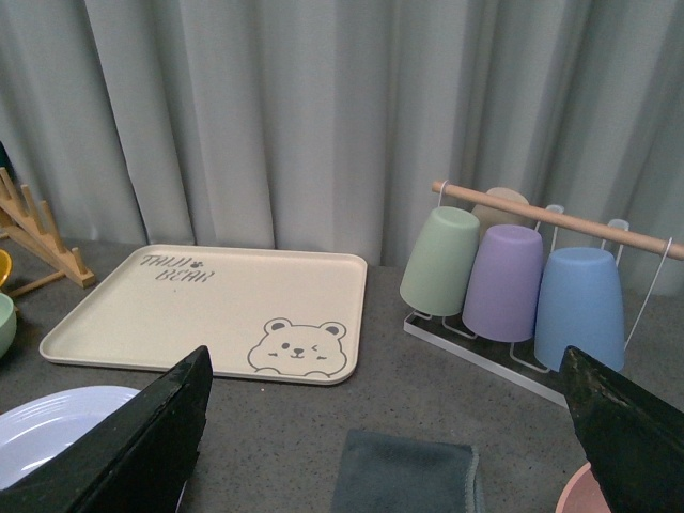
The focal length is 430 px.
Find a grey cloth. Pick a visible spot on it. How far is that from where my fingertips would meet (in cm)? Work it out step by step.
Where the fingertips would meet: at (375, 357), depth ≈ 10.0 cm
Grey cloth: at (406, 475), depth ≈ 36.0 cm
Ahead = object depth - fingertip depth = 36.0 - 10.0 = 26.0 cm
Right of the fingertips ≈ 4.7 cm
Down from the fingertips ≈ 15.9 cm
Total distance = √(ahead² + right² + down²) = √(26.0² + 4.7² + 15.9²) = 30.8 cm
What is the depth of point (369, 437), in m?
0.394
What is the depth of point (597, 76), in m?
0.552
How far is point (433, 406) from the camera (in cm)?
44.0
